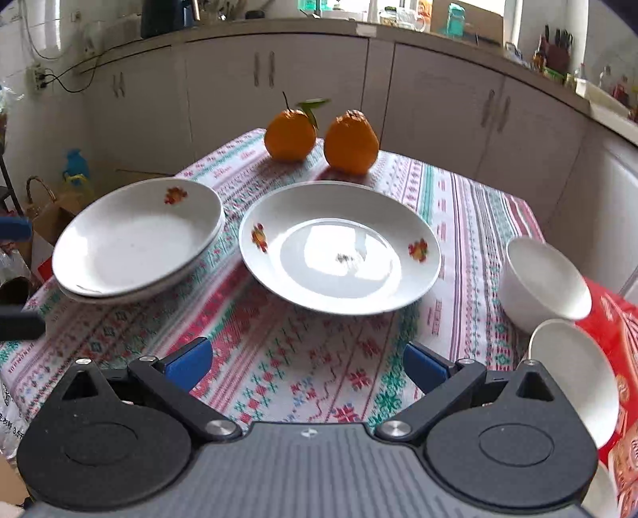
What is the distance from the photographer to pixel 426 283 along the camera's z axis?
22.4 cm

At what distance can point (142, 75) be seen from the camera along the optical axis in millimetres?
1000

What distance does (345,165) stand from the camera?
398mm

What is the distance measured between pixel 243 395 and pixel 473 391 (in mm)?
147

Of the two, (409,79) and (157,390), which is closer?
(157,390)

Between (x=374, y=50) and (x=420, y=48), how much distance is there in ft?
0.507

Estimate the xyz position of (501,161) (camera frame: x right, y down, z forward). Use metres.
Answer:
(0.694, -0.403, 0.850)

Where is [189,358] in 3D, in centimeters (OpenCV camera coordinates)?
(-4.9, 3.5, 11.1)

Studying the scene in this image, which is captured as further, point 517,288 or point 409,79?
point 409,79

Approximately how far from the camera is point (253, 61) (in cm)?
88.8

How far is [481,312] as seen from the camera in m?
0.243

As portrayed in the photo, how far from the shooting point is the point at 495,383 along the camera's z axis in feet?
0.250

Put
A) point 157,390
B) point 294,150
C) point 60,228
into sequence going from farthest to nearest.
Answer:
point 60,228 > point 294,150 > point 157,390

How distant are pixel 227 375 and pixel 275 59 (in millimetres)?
1083

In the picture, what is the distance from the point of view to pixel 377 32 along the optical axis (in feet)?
2.273

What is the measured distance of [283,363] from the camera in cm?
20.0

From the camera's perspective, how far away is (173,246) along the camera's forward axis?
279 mm

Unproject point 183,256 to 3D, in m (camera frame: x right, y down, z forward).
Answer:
(-0.121, -0.016, 0.269)

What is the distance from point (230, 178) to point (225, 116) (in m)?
0.897

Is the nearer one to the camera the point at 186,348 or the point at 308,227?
the point at 186,348

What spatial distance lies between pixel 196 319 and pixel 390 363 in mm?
152

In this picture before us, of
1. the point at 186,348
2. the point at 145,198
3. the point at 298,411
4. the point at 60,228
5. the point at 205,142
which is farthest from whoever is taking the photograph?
the point at 205,142
